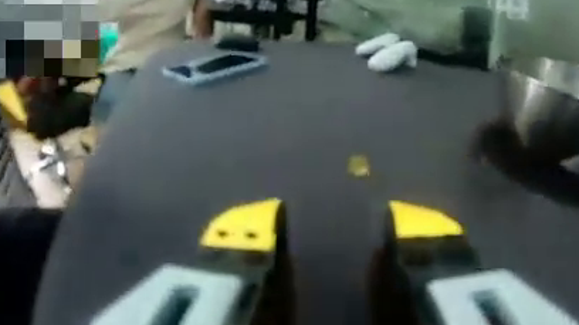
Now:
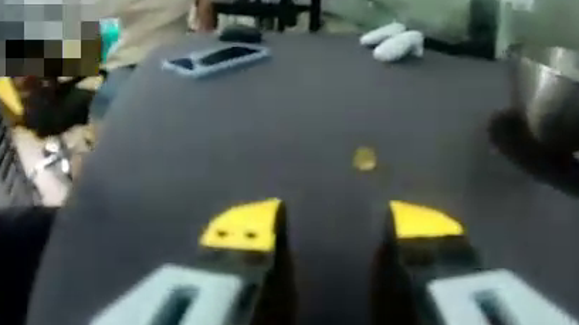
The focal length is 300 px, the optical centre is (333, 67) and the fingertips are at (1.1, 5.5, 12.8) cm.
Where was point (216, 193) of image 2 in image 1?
[215, 197]
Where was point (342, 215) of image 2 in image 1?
[342, 215]
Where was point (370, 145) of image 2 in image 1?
[364, 153]
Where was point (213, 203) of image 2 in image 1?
[213, 205]
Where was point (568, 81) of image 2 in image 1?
[555, 92]
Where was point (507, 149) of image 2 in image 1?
[495, 158]
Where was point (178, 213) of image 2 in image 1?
[178, 215]
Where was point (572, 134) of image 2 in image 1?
[560, 142]
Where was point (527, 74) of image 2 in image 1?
[516, 86]
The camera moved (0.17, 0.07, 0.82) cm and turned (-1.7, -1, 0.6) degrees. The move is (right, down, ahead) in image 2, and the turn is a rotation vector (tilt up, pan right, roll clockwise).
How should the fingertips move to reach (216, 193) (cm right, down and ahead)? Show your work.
In image 1: (215, 197)
Lens distortion: too large to triangulate
Estimated depth ≈ 16.1 cm
Right of the camera ≈ -7.1 cm
Down from the camera ≈ 7.7 cm
Offset = (right, down, depth) − fingertips = (-7.1, 7.7, 16.1) − (1.1, 5.5, 12.8) = (-8.2, 2.2, 3.3) cm
Would the fingertips close on that exact spot? no
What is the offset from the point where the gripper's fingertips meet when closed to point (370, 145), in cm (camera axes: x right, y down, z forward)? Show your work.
In image 1: (364, 153)
Lens distortion: small
Corrected for the turn = (364, 153) rotated by (1.7, 1, -0.6) degrees = (370, 143)
Shift in y = 143 − 145 = -2 px, too small to triangulate
Estimated depth ≈ 23.9 cm
Right of the camera ≈ 3.1 cm
Down from the camera ≈ 6.5 cm
Offset = (right, down, depth) − fingertips = (3.1, 6.5, 23.9) − (1.1, 5.5, 12.8) = (2.0, 1.0, 11.1) cm
Would the fingertips close on that exact spot? no
